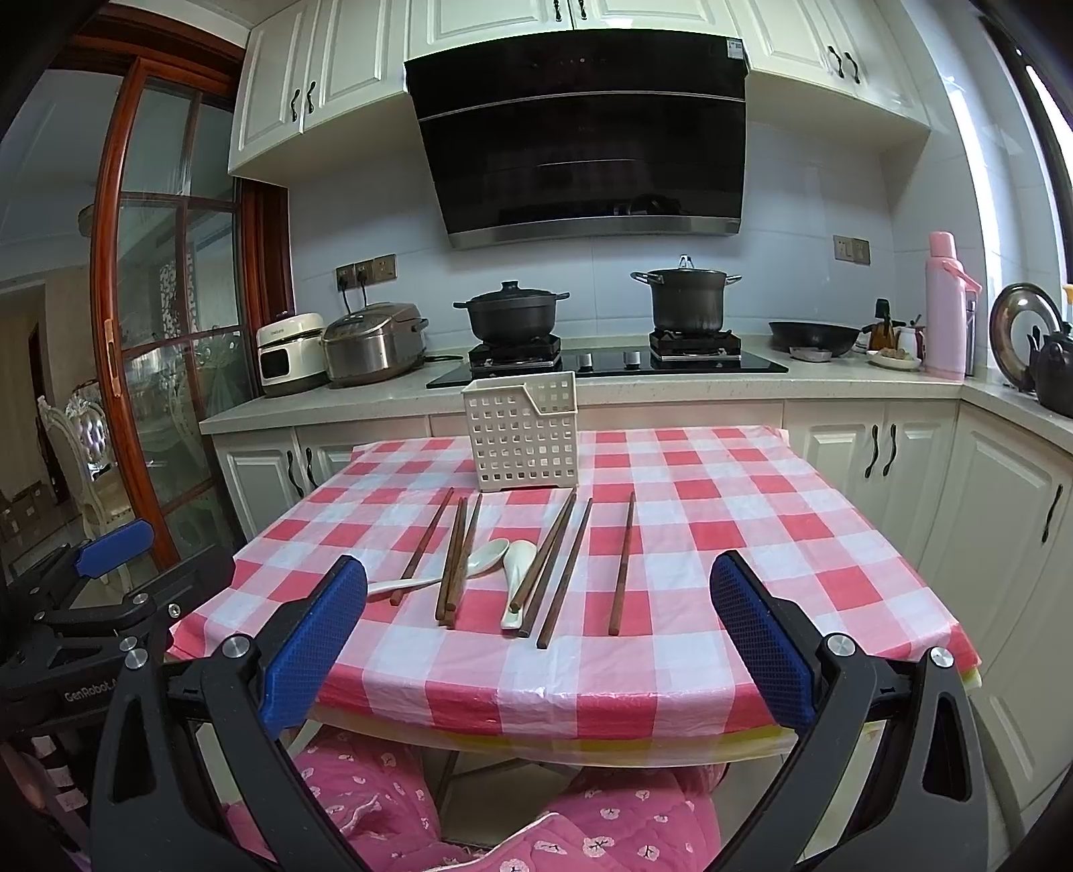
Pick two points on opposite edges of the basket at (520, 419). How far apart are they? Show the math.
Actual size ≈ 14.3 cm
Edge pixels: (469, 436), (575, 428)
Apparent size = √((575 − 469)² + (436 − 428)²) = 106 px
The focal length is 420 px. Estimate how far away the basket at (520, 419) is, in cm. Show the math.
Distance from the camera = focal length × actual size / apparent size = 420 × 14.3 / 106 = 56.7 cm
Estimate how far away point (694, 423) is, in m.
0.77
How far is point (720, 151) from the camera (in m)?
0.87
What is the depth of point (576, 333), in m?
1.33
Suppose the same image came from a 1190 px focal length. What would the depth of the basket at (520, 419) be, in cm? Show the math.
Distance from the camera = focal length × actual size / apparent size = 1190 × 14.3 / 106 = 160.5 cm
